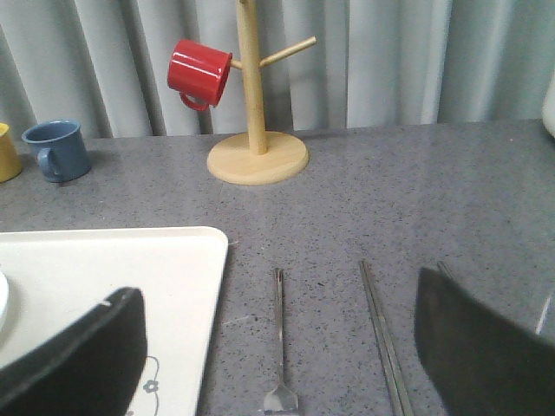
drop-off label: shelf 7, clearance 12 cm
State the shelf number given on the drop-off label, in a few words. Shelf 7
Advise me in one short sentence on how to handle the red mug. Hold it firmly and lift its handle clear of the peg before moving it away.
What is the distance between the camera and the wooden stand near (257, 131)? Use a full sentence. Seen from the camera, the wooden stand near (257, 131) lies at a depth of 60 centimeters.
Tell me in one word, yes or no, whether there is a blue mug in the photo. Yes
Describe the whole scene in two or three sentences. A dark gray speckled surface holds a white tray, some slender metallic utensils, and a few mugs, with a gray curtain-like backdrop behind it. A red mug hangs from a wooden stand near the back, while a blue mug and a yellow one sit at the left. Blurry dark gripper fingers show at the bottom of the view.
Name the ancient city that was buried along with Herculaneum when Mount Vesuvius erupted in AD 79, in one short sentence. The city was Pompeii.
